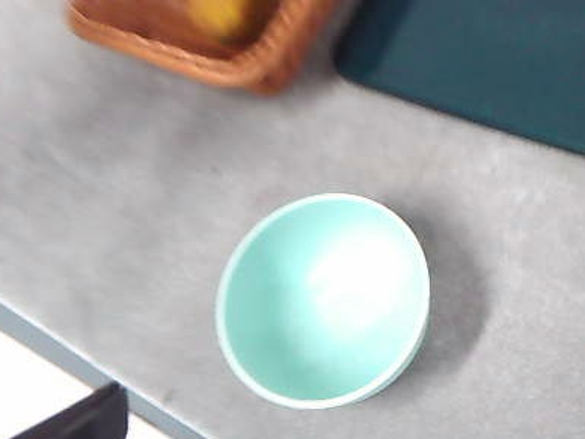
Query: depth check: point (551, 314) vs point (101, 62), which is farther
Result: Point (101, 62).
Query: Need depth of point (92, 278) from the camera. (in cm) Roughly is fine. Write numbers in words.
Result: Fifty centimetres.
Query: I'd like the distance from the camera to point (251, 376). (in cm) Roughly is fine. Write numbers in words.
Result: Thirty-six centimetres.
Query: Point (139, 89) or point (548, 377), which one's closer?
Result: Point (548, 377).
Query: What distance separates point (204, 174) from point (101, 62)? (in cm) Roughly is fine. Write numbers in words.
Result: Sixteen centimetres.
